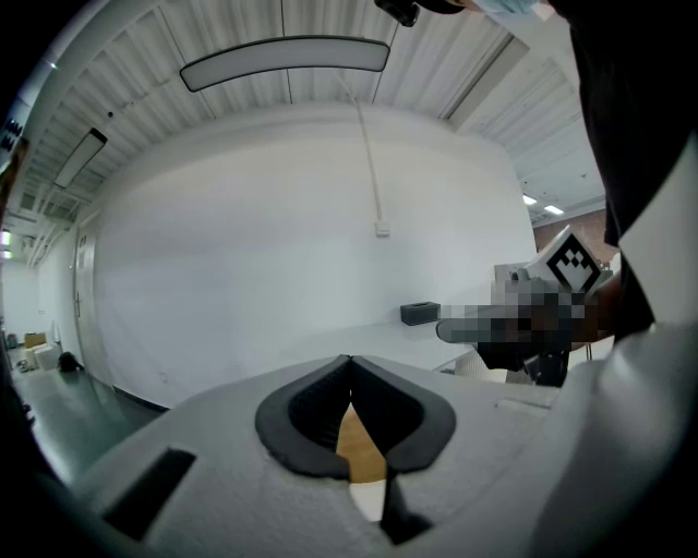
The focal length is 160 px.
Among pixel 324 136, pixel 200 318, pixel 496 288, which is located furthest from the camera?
pixel 496 288

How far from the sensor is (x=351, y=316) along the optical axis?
0.97m

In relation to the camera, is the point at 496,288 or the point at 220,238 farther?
the point at 496,288

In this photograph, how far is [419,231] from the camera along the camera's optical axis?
1058mm

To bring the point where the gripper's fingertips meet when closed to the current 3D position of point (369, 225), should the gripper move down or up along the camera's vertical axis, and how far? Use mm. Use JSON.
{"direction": "up", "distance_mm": 385}

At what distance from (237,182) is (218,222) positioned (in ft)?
1.02

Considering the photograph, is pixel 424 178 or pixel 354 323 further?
pixel 424 178

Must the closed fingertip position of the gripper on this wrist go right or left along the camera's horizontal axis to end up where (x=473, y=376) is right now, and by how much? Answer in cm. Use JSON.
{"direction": "right", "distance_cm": 61.2}

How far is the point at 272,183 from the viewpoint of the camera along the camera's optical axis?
0.95 m

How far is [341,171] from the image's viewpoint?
1.01 meters

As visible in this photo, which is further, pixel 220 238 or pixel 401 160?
pixel 401 160

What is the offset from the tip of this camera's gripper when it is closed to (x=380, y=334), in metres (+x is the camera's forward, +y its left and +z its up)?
(0.696, -0.148, -0.237)

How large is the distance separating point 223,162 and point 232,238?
651 millimetres

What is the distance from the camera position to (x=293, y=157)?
97.4 centimetres

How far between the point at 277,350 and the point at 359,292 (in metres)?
0.61

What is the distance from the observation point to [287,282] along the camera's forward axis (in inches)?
36.60

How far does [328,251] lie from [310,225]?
20.0 cm

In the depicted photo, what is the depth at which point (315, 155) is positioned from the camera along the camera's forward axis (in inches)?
39.14

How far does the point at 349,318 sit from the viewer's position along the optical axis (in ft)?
3.16

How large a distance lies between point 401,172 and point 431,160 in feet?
1.16

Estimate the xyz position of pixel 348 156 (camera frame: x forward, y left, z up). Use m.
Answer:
(1.024, 0.008, 0.868)

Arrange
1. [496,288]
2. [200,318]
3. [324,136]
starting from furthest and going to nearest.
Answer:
[496,288]
[324,136]
[200,318]

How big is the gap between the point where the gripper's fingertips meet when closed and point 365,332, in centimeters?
77.7

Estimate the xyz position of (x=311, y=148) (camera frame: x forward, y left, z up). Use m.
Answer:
(0.993, 0.275, 0.928)

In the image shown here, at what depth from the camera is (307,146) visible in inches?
38.98

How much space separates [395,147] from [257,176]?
105.2cm

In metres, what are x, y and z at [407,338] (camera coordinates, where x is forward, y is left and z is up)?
(0.700, -0.263, -0.279)
